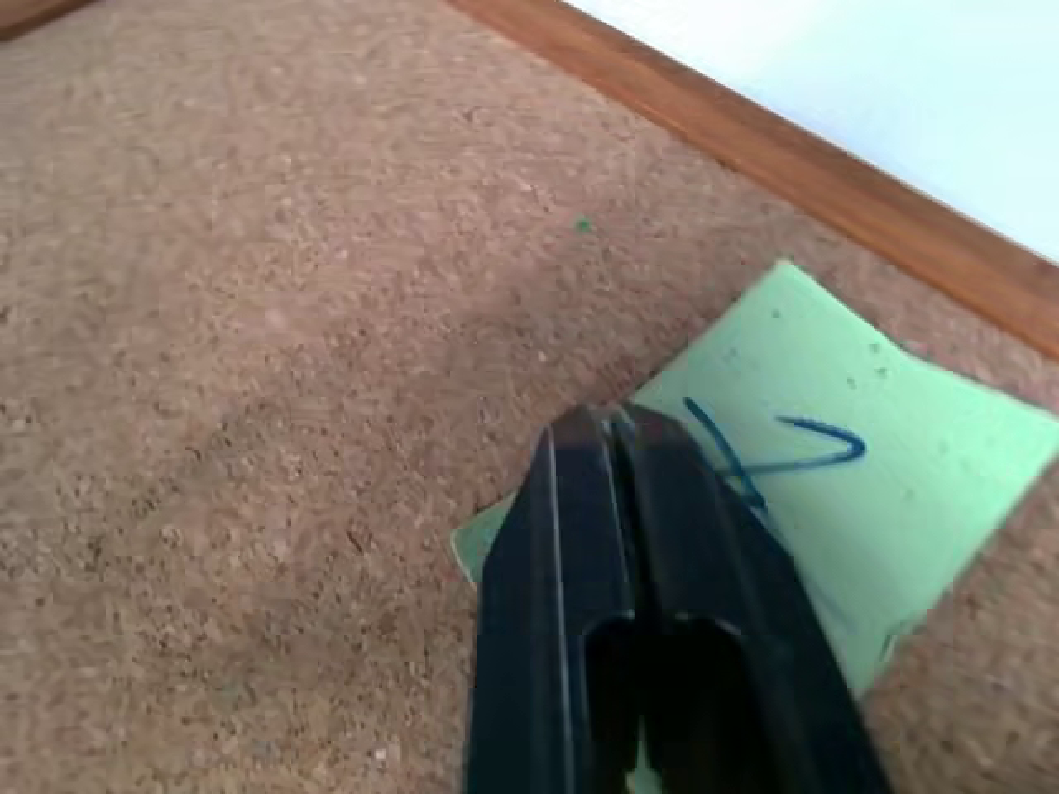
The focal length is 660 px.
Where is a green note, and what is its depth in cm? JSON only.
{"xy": [861, 480], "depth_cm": 9.7}
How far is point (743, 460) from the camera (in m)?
0.100
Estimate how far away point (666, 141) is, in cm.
13.7
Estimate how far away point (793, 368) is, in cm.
10.7
